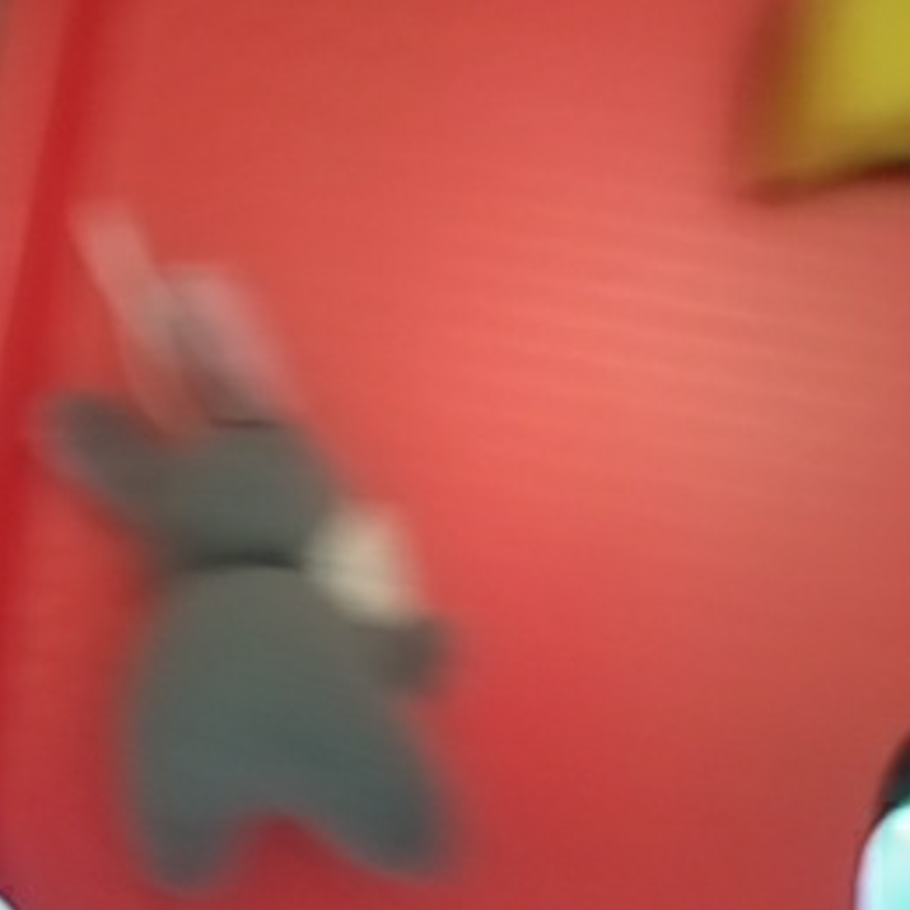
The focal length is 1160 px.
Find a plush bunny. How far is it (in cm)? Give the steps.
Pixel: (281, 659)
Endpoints: (189, 292), (312, 827)
Size in pixels = √((312 − 189)² + (827 − 292)²) = 549 px
True size ≈ 10.1 cm
Depth = focal length × true size ÷ size in pixels = 1160 × 10.1 ÷ 549 = 21.3 cm
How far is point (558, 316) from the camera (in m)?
0.218
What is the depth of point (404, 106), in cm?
21.8
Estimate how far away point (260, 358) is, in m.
0.217
